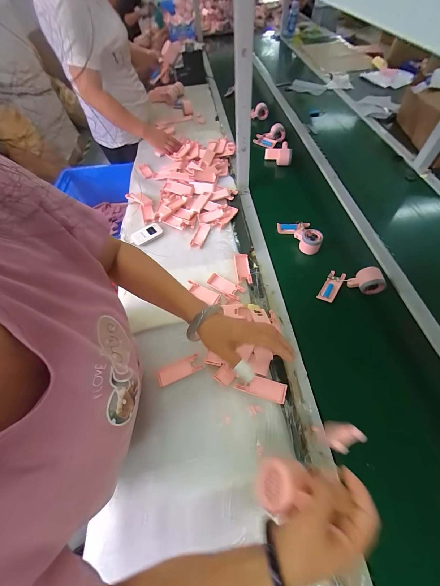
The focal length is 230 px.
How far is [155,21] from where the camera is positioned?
132.4cm

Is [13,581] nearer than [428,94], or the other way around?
[13,581]

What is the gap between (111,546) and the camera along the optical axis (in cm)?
38.4

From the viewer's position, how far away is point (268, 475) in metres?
0.303

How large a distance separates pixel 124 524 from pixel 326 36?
2.627m

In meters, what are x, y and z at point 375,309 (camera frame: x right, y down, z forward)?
(0.441, 0.047, 0.642)

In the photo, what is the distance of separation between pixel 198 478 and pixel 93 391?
313 millimetres

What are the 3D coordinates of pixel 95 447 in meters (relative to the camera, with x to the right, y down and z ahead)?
(-0.126, 0.156, 0.242)

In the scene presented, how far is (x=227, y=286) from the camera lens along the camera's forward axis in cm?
62.4

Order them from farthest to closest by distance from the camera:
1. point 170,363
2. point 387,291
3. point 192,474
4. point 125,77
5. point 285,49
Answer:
point 285,49 > point 125,77 > point 387,291 > point 170,363 > point 192,474

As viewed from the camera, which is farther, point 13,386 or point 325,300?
point 325,300

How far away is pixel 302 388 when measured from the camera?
0.489 metres

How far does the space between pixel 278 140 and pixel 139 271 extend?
943 mm

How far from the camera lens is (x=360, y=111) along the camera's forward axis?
108.4cm

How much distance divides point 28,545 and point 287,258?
725 mm

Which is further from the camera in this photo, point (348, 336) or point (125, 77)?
point (125, 77)

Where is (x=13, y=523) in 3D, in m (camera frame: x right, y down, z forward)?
(-0.144, 0.160, 0.170)

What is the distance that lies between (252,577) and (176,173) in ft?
3.261

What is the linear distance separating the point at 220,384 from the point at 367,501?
30.4cm

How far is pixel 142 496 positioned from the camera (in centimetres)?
42.3

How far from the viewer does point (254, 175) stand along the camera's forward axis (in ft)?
3.445

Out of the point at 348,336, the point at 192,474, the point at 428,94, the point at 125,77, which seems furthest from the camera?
the point at 125,77

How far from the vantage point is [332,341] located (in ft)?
2.344
